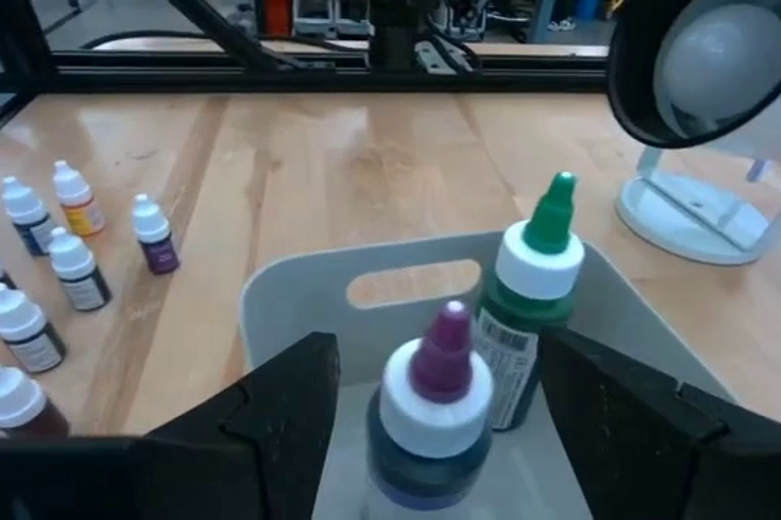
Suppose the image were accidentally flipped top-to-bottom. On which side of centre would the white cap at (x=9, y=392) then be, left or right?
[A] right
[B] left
[B] left
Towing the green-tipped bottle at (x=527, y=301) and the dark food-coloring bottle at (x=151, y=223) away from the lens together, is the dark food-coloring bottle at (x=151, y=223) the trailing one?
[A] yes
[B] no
[B] no
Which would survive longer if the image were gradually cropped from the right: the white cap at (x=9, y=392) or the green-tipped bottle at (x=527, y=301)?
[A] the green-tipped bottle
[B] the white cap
[B] the white cap
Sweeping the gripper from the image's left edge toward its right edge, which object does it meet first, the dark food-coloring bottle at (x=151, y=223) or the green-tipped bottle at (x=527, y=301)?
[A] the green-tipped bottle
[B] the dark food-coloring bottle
[B] the dark food-coloring bottle
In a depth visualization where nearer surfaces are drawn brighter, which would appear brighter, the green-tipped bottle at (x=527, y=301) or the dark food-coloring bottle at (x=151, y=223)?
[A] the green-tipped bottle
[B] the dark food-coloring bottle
[A] the green-tipped bottle
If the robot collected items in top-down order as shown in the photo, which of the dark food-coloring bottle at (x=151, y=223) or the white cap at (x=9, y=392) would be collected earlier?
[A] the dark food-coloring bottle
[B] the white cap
[A] the dark food-coloring bottle
